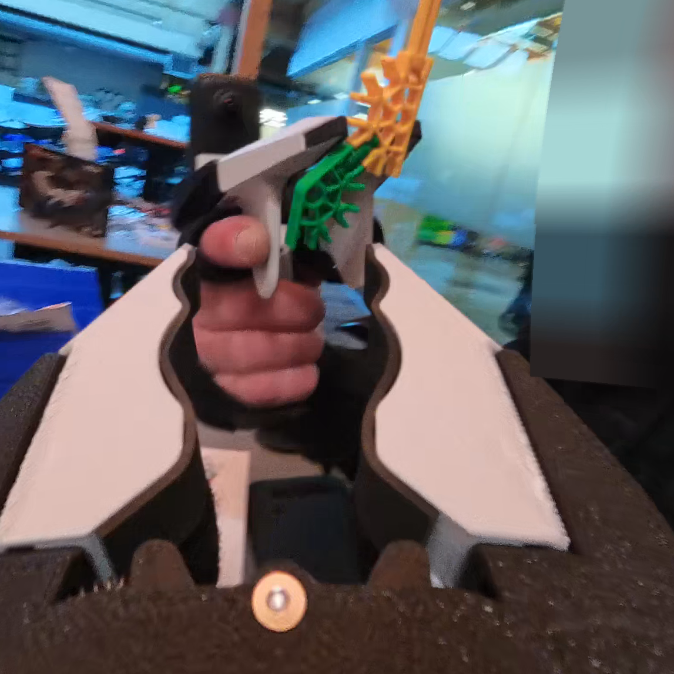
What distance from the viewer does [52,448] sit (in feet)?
0.231

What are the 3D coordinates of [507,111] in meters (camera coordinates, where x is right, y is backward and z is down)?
(0.971, -2.745, -1.321)

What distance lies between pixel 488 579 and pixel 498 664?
0.042ft

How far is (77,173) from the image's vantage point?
1.556m

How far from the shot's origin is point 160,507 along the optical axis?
0.222 feet

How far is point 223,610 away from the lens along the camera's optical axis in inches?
2.05

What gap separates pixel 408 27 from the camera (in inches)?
148.71

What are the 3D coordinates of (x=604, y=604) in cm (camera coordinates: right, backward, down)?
(3.0, -6.1, 3.0)

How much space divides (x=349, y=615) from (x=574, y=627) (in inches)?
1.01

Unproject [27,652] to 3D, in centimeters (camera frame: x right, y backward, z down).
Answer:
(-3.1, -4.7, 3.1)

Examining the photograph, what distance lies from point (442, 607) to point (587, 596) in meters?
0.019

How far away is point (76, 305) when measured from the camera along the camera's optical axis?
1.946 feet

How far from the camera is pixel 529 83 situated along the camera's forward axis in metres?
2.611

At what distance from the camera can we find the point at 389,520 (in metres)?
0.077

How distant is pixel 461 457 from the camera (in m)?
0.075
